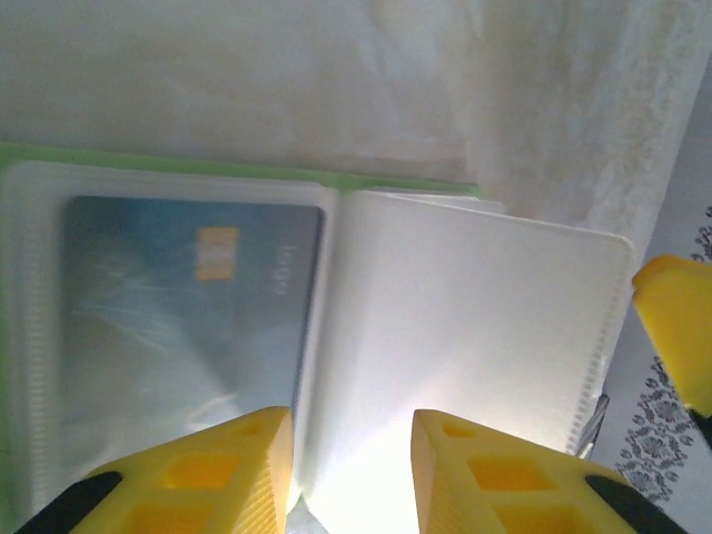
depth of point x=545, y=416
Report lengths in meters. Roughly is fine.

0.10

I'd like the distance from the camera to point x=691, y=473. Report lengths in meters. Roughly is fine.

0.57

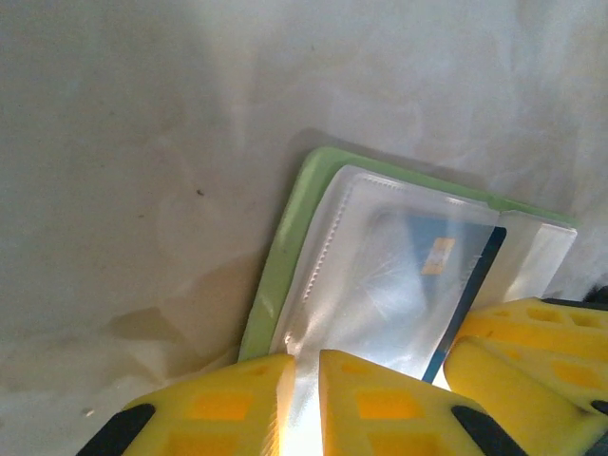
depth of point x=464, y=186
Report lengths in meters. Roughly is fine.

0.11

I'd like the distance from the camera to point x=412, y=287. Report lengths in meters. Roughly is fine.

0.10

